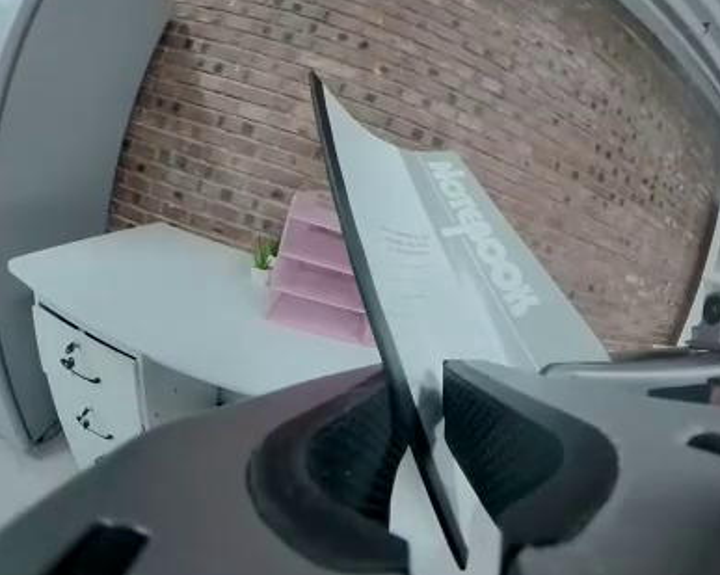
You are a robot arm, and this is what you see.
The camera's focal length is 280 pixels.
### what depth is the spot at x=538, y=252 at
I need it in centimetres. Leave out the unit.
102.3

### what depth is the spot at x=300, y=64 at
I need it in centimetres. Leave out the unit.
75.8

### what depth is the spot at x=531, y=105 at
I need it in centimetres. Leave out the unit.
80.6

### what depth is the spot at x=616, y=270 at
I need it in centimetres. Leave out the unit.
108.6

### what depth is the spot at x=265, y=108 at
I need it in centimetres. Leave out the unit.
81.1

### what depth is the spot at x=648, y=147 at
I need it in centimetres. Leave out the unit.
85.4

